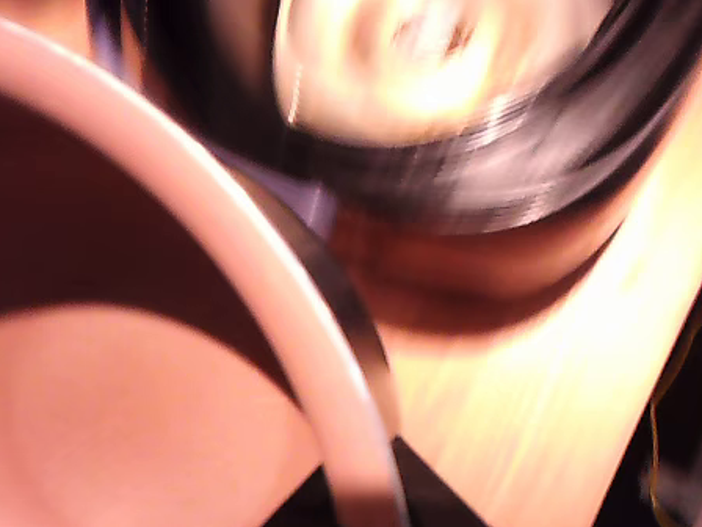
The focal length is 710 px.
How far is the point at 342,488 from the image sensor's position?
0.310 feet

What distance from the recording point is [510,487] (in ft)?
1.300

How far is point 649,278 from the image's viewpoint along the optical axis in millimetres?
399

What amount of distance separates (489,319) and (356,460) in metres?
0.329

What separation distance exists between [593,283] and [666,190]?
2.53 inches

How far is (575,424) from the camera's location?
0.396 m

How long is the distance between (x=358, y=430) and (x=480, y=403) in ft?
1.071

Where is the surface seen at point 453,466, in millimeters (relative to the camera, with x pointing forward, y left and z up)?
(403, -59, -117)

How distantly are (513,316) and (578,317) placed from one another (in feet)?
0.118

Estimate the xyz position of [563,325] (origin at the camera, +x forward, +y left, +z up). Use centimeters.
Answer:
(40.4, -12.1, -3.5)

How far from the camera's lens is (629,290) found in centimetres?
40.0

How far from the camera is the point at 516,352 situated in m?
0.407

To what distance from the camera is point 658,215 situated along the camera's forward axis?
0.400m

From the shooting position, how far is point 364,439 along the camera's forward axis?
0.307 ft

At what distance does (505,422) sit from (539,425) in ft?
0.062

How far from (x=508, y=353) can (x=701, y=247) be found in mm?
119

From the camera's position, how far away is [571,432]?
0.396 m

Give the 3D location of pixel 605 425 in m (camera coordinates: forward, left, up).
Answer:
(0.393, -0.141, -0.090)
